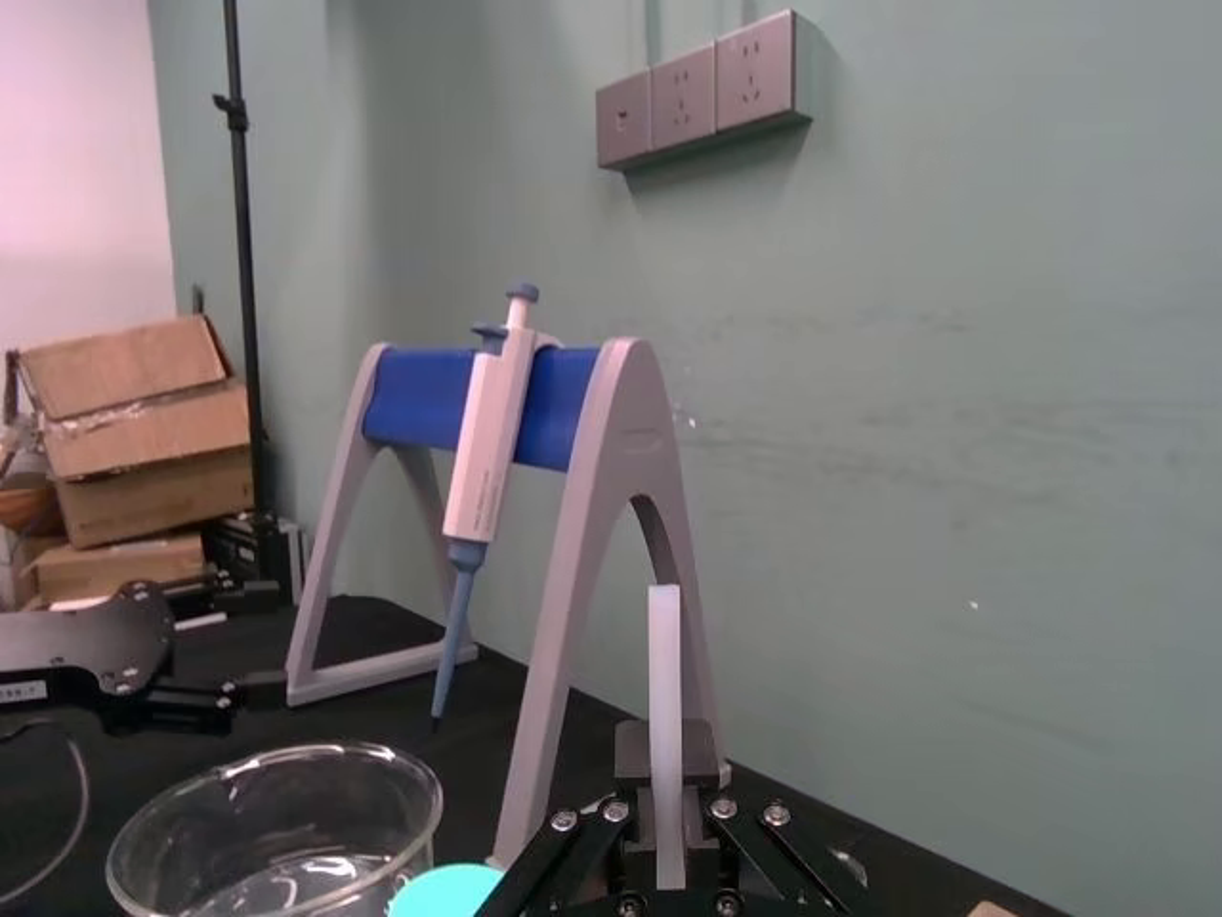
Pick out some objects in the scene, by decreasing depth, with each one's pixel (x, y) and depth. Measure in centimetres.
cardboard box: [146, 428], 155.6 cm
cardboard box: [63, 572], 146.2 cm
gray wall socket: [623, 109], 81.7 cm
gray wall socket: [682, 88], 75.6 cm
gray wall socket: [762, 67], 68.5 cm
white pipette: [495, 396], 41.1 cm
pipette stand: [600, 419], 37.1 cm
clear glass dish: [331, 830], 27.4 cm

